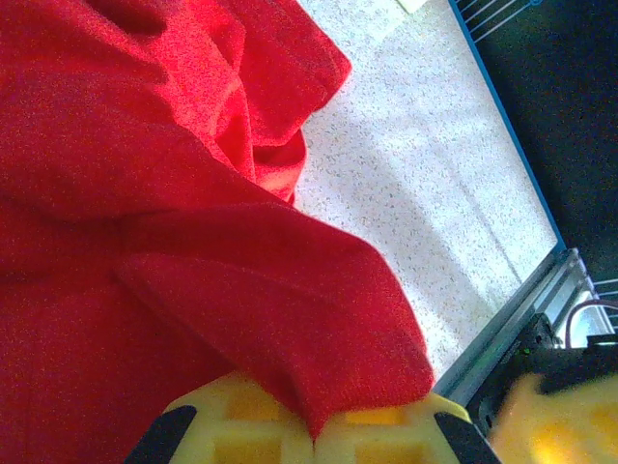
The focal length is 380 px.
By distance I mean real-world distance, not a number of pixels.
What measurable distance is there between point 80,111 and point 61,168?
21 millimetres

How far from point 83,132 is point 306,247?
0.258 feet

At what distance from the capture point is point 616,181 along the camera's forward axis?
0.531 metres

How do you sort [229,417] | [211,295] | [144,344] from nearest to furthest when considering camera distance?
1. [229,417]
2. [211,295]
3. [144,344]

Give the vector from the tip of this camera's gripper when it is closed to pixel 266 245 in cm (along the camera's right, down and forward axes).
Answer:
(-1.3, -3.1, 0.9)

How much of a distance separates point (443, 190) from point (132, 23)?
1.085ft

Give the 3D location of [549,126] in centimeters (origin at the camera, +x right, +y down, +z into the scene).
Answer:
(36.8, -16.1, 56.9)

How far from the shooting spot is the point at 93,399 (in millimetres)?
104

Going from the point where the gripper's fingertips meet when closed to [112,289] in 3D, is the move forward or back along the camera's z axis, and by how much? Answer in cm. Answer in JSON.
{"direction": "forward", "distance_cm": 2.2}

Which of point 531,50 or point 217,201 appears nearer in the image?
point 217,201

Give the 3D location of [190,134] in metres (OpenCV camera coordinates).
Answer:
(-0.041, -0.033, 0.129)

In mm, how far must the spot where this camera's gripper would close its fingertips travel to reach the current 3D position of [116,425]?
59

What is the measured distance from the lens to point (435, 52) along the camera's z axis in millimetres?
484

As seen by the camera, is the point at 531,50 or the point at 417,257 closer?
the point at 417,257

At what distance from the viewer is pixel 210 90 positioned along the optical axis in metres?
0.172

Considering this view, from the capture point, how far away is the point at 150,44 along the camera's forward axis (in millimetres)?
142

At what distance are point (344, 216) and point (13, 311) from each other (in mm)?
218

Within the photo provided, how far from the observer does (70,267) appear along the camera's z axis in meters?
0.118

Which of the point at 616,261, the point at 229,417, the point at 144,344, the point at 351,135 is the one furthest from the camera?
the point at 616,261

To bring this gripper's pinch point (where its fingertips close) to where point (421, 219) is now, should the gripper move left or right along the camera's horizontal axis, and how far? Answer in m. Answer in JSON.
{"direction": "right", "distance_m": 0.105}

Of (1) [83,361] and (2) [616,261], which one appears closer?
(1) [83,361]

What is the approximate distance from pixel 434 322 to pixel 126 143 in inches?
11.08

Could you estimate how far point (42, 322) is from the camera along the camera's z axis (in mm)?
109

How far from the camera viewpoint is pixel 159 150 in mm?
122

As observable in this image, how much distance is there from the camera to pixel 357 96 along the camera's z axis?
13.76 inches

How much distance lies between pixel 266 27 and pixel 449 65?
1.103 feet

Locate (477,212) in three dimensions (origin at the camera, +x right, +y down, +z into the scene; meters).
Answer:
(0.192, -0.022, 0.426)
